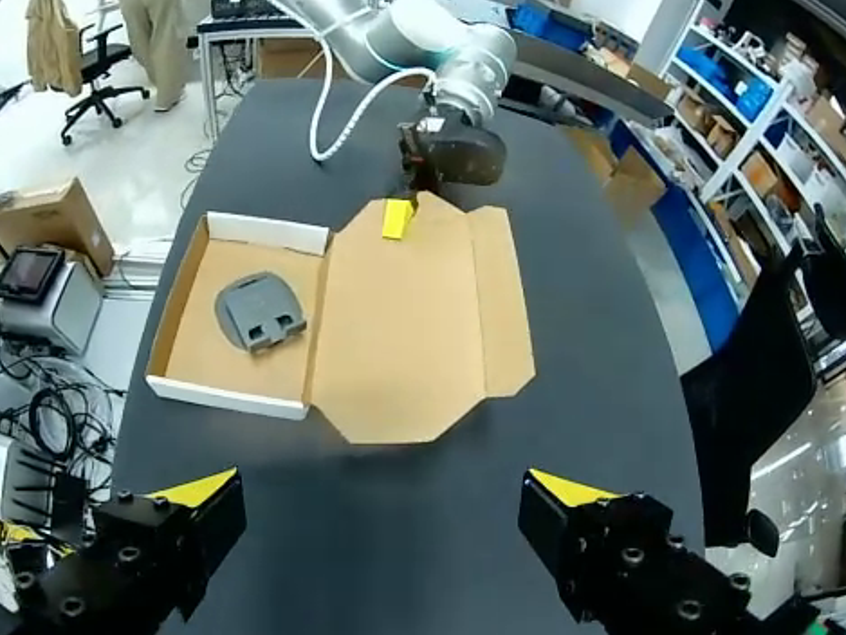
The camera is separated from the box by 31.4 cm.
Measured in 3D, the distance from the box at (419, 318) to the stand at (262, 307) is 15.4 cm.
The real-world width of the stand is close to 7.8 cm.
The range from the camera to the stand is 35.5 cm.
